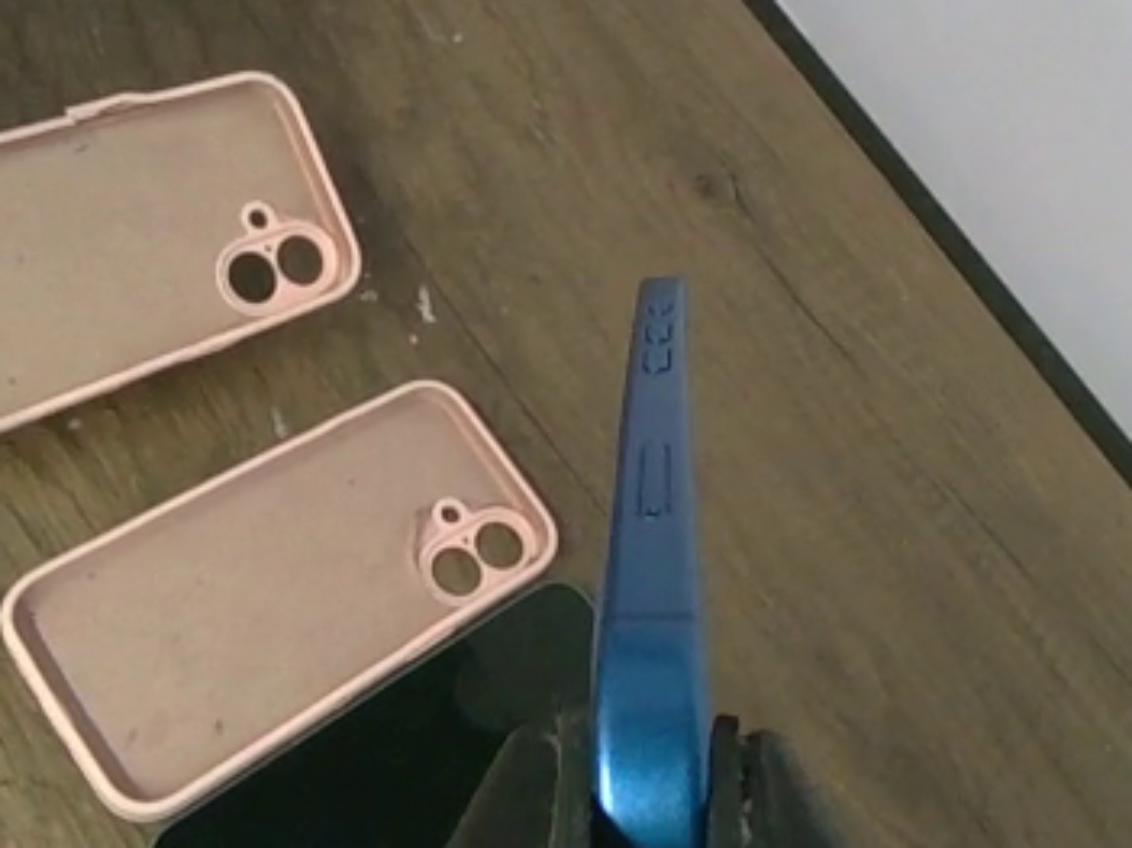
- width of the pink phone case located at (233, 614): 3.1 in.
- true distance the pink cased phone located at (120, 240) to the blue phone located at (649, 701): 13.0 in.
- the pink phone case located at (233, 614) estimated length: 6.0 in.
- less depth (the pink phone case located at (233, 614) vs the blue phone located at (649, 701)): The blue phone.
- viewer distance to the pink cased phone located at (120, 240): 14.6 in.
